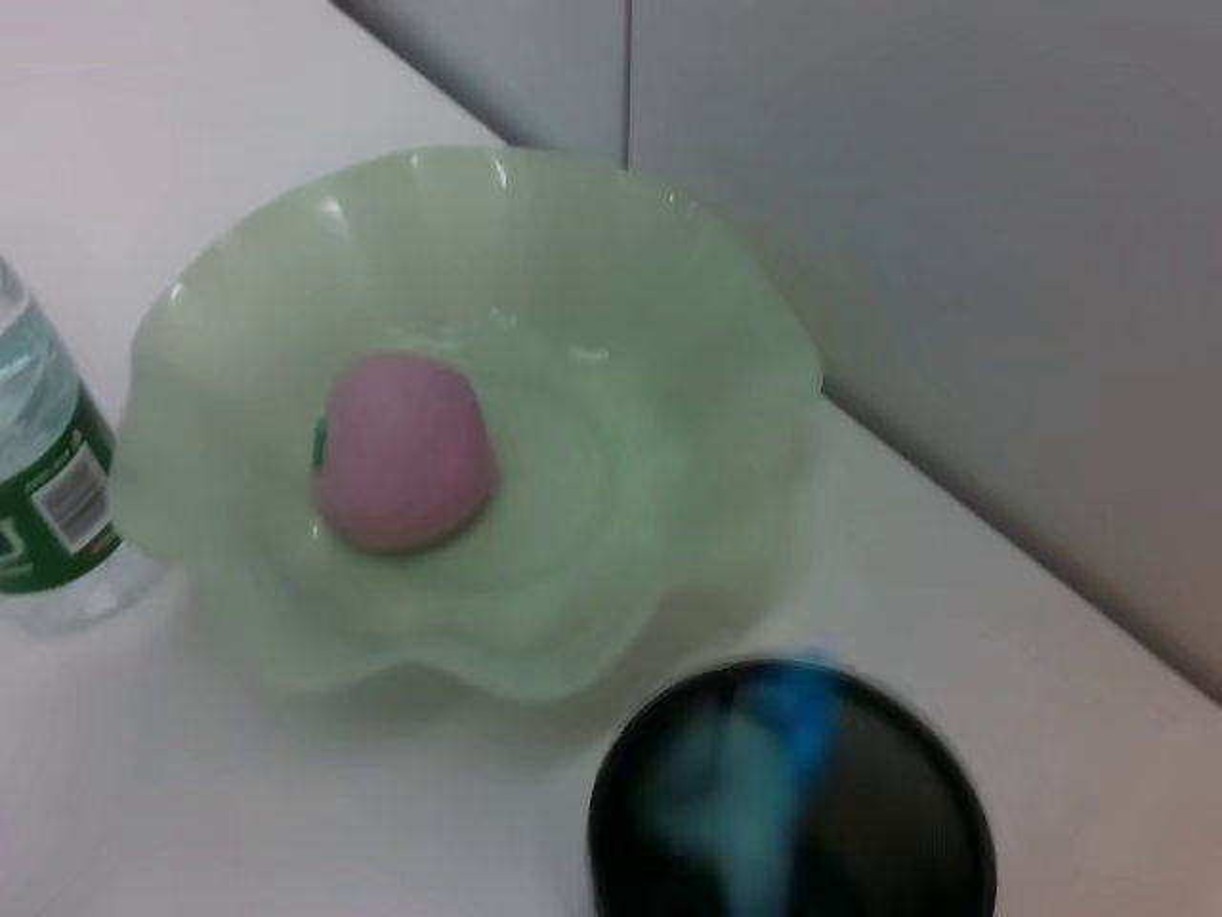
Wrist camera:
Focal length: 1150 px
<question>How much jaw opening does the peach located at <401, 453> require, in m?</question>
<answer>Approx. 0.056 m</answer>
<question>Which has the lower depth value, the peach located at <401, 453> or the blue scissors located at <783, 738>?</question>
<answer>The blue scissors</answer>
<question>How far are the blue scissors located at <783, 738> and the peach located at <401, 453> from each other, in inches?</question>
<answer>Approx. 6.1 in</answer>
